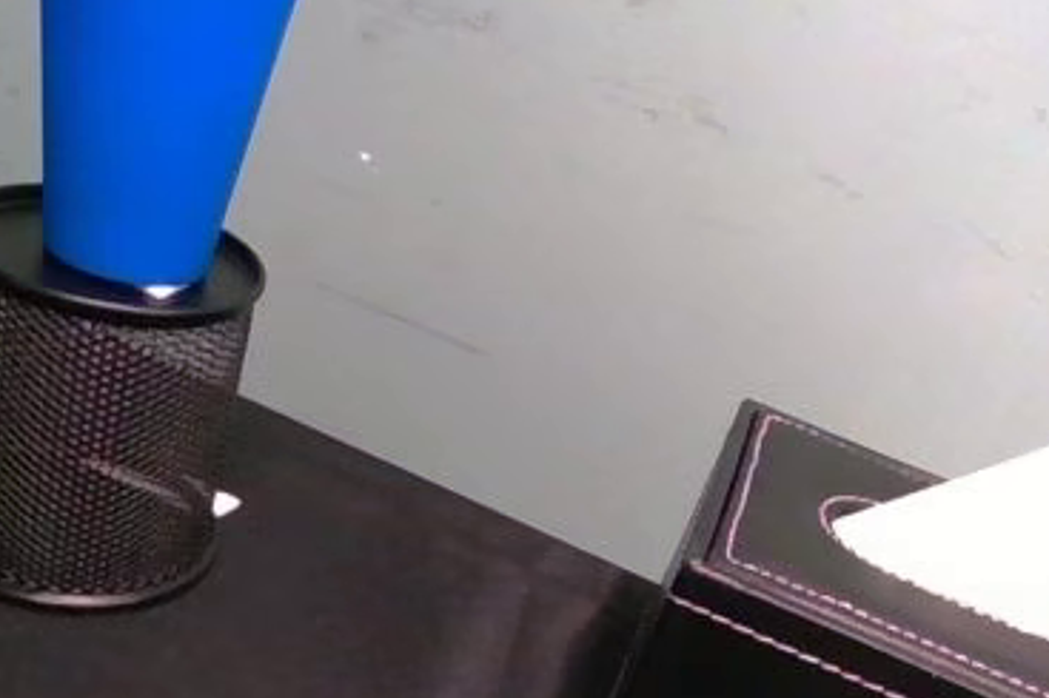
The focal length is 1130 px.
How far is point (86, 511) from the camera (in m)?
0.308
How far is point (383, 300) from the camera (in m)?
0.726
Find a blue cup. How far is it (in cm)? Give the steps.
Position in the image: (166, 24)
Edge pixels: (43, 74), (246, 140)
Size in pixels = sqrt((246 - 43)^2 + (140 - 74)^2) = 213 px
Actual size: about 5.0 cm
Depth = focal length * actual size / size in pixels = 1130 * 5.0 / 213 = 26.5 cm
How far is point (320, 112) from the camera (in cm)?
69.1
